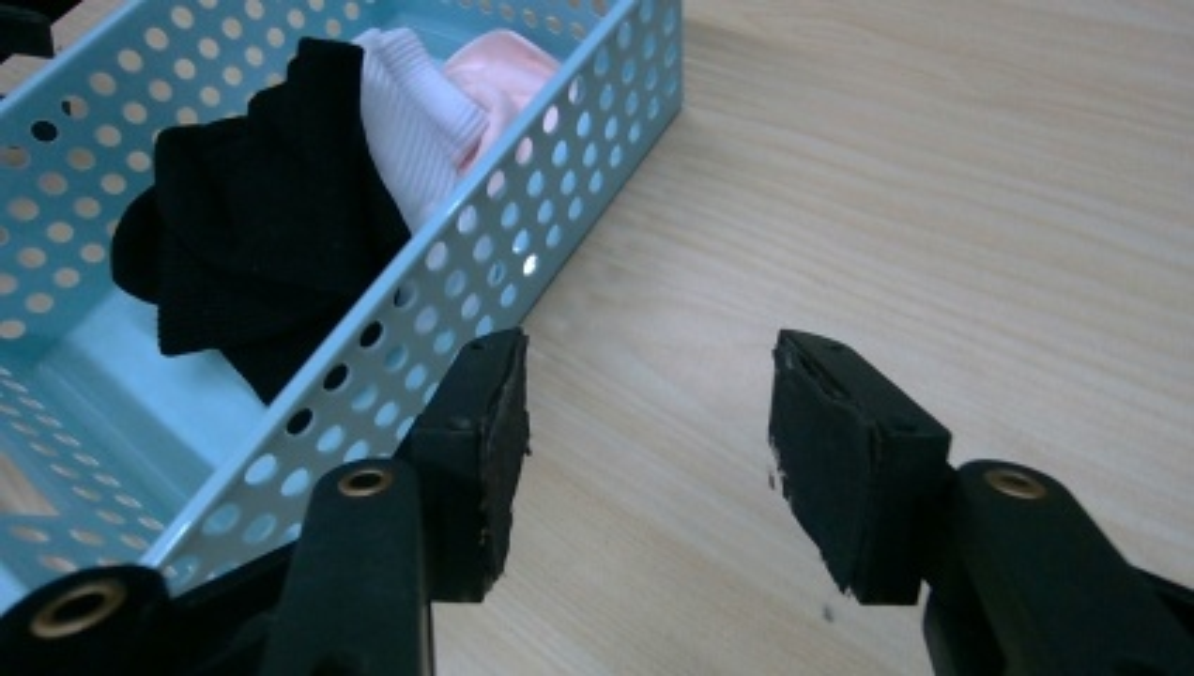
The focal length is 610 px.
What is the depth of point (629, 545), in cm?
20.2
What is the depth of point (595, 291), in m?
0.248
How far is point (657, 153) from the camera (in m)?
0.276
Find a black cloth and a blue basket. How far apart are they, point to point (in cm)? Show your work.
Black cloth: pixel (263, 232), depth: about 26.0 cm
Blue basket: pixel (173, 468), depth: about 24.5 cm
Difference in the image plane: about 10.2 cm
Depth difference = 26.0 - 24.5 = 1.5 cm
Total distance = sqrt(difference in the image plane^2 + depth difference^2) = sqrt(10.2^2 + 1.5^2) = 10.3 cm
